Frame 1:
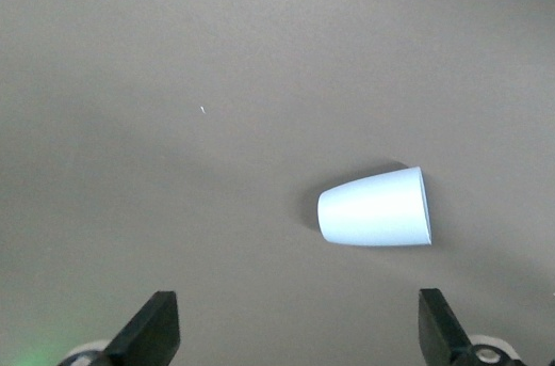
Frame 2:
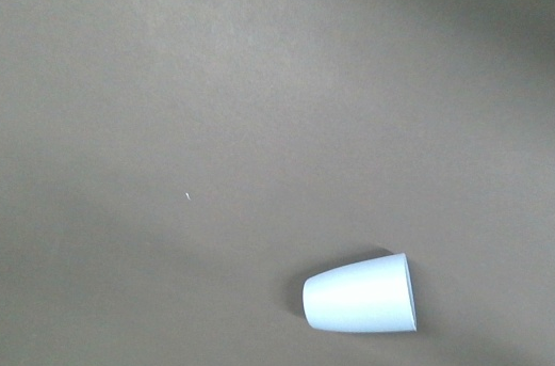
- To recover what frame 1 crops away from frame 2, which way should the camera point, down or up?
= up
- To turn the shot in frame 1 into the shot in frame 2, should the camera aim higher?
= yes
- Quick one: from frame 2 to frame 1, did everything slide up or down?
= up
